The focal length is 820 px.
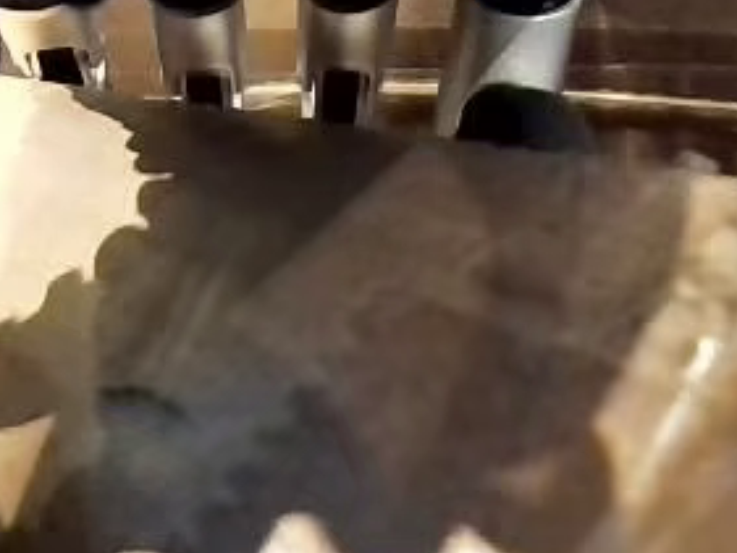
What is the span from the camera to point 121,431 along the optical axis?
87 millimetres

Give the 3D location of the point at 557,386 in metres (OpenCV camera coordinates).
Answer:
(0.018, 0.011, 0.082)

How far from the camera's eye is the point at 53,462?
8.8cm

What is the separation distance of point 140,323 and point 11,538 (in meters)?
0.03

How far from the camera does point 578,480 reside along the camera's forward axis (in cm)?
7.8

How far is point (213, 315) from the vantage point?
93 millimetres

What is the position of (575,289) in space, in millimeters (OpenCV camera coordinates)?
(21, 1, 87)

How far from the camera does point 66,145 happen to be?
0.11 m

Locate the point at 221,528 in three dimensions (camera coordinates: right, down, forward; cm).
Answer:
(-1.4, 2.4, 7.8)

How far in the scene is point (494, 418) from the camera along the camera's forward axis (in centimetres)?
8.2

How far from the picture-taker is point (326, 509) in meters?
0.08

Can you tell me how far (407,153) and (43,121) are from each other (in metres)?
0.06

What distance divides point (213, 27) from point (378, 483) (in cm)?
6.5

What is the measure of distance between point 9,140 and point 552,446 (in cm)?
8.7

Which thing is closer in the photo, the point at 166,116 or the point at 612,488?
the point at 612,488

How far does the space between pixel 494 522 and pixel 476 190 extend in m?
0.04

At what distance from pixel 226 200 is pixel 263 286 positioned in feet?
0.05

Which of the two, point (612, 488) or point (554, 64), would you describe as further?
point (554, 64)

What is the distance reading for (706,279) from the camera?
8.5cm

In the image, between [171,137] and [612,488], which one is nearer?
[612,488]

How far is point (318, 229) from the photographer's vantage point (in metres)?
0.10
